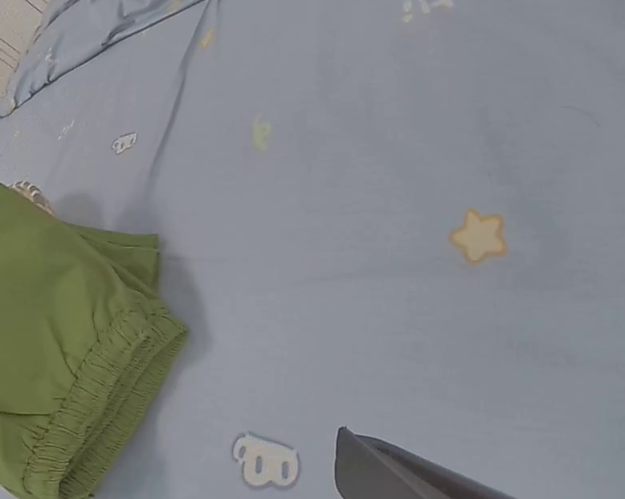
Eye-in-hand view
From the viewpoint of this photo, point [19, 91] is 866 mm away.
Point [189, 312] and point [340, 175] sit about 170 mm from each other.
Taking depth into account, point [413, 349] and point [71, 108] are 729 mm apart.
Seen from the camera, point [340, 175] lies at a depth of 348 mm.
From the viewpoint of this photo, point [291, 368] is 292 mm away.
